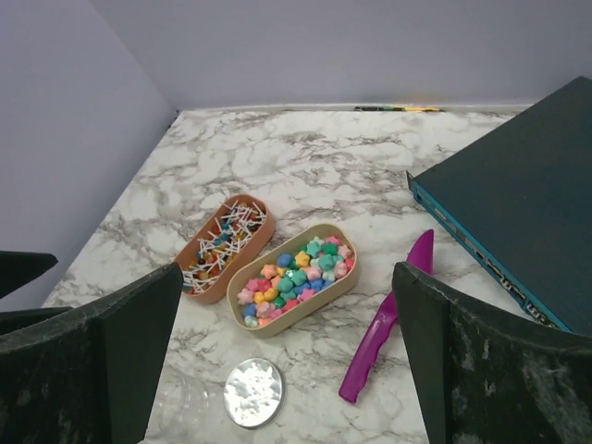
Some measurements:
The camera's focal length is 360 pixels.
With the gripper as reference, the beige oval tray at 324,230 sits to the right.
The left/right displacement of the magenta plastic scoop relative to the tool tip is 154 mm to the right.
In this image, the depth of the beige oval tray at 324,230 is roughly 539 mm.
